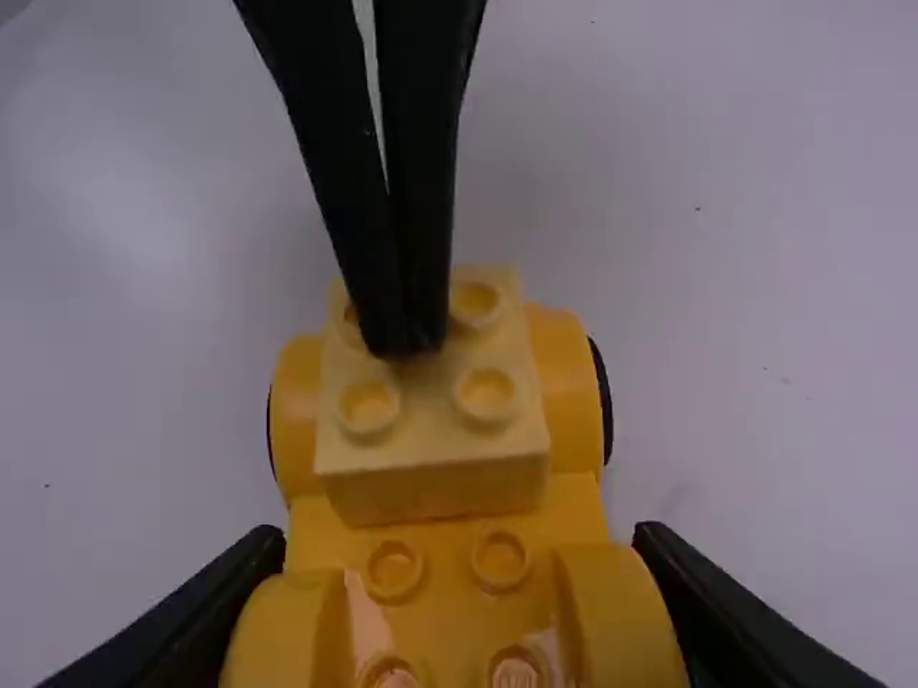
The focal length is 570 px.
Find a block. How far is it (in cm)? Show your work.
Pixel: (438, 436)
Edges: (318, 405), (538, 385)
Size in pixels = sqrt((538 - 318)^2 + (405 - 385)^2) = 221 px
Actual size ≈ 3.2 cm
Distance from the camera = focal length * actual size / size in pixels = 570 * 3.2 / 221 = 8.3 cm
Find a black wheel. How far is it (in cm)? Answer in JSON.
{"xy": [610, 440], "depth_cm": 10.7}
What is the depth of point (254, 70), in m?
0.253
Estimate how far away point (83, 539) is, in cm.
11.3
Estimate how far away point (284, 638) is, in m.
0.068
